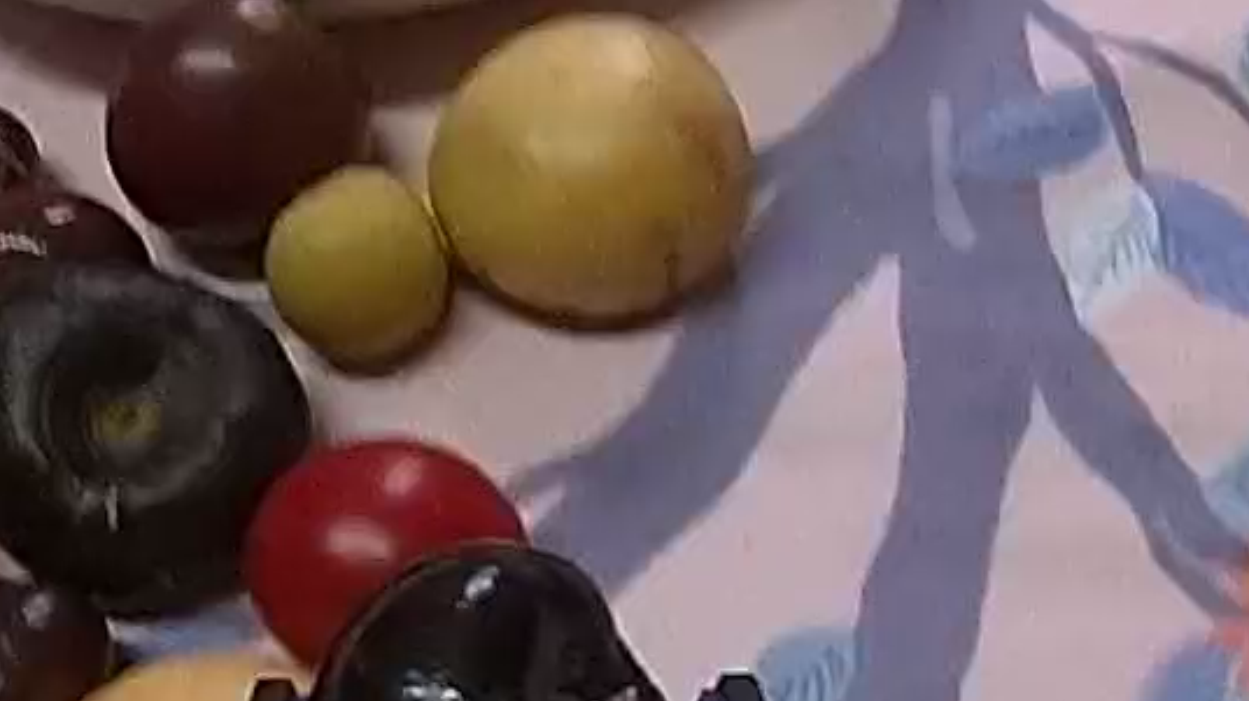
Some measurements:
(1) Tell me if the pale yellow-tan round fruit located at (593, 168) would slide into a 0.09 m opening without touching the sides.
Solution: yes
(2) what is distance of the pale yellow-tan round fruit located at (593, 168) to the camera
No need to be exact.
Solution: That's 0.19 m.
